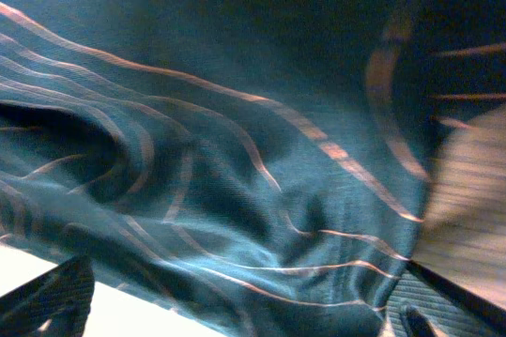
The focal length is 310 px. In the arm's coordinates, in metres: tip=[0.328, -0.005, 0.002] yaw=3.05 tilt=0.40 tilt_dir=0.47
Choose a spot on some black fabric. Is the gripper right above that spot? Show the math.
Black fabric: at (170, 144)
Spot straight below the gripper: (246, 251)
Offset right in the image ≈ -0.024 m
Offset up in the image ≈ 0.037 m
Image right, in the arm's axes = (cos(yaw), sin(yaw)) = (cos(3.05), sin(3.05)) = (-0.996, 0.091)
Image up, in the arm's axes = (-sin(yaw), cos(yaw)) = (-0.091, -0.996)
Move = offset right * image right + offset up * image up = -0.024 * (-0.996, 0.091) + 0.037 * (-0.091, -0.996) = (0.021, -0.039) m
New position = tip + move = (0.328, -0.005) + (0.021, -0.039) = (0.349, -0.044) m
Length of the move = sqrt(0.021^2 + (-0.039)^2) = 0.044 m
Lined up (within 0.02 m)? 0.044 >= 0.02, so no
